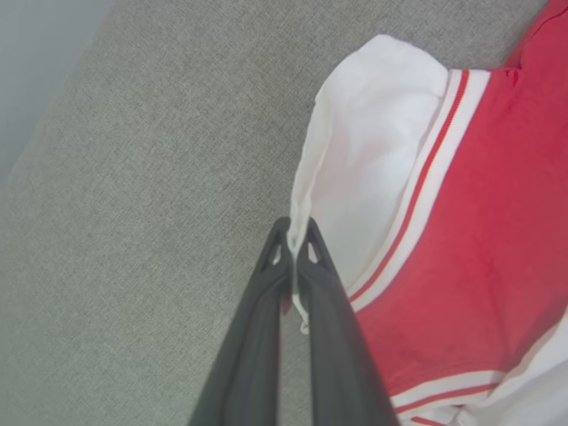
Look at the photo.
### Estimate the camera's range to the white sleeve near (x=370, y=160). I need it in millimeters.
155 millimeters

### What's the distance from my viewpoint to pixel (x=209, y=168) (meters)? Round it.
0.19 meters

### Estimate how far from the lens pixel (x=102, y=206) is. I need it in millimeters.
214 millimeters

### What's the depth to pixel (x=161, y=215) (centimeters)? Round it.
20 centimeters

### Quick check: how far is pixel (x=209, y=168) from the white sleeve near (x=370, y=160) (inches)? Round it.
4 inches

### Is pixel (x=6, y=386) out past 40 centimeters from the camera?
no

